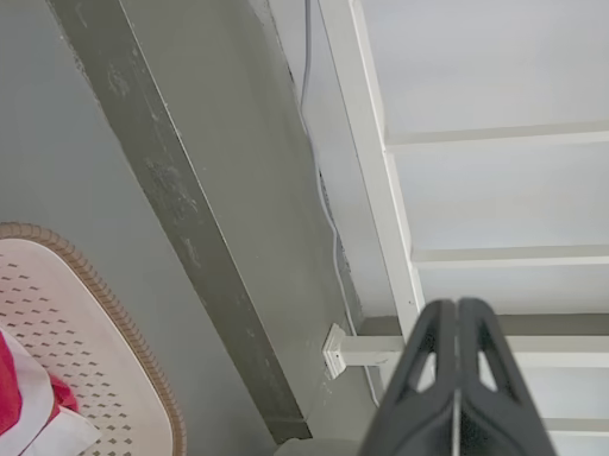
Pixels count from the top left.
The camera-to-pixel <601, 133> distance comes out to 63.6 centimeters.
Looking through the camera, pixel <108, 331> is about 48.7 centimeters away.
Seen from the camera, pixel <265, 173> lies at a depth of 84.6 centimeters.
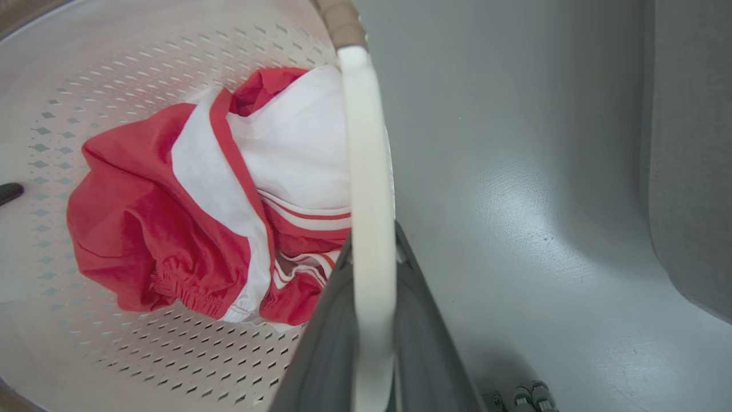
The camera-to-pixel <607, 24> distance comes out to 25.5 centimeters.
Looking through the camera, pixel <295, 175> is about 16.0 centimeters away.
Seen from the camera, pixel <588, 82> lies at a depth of 26.6 centimeters.
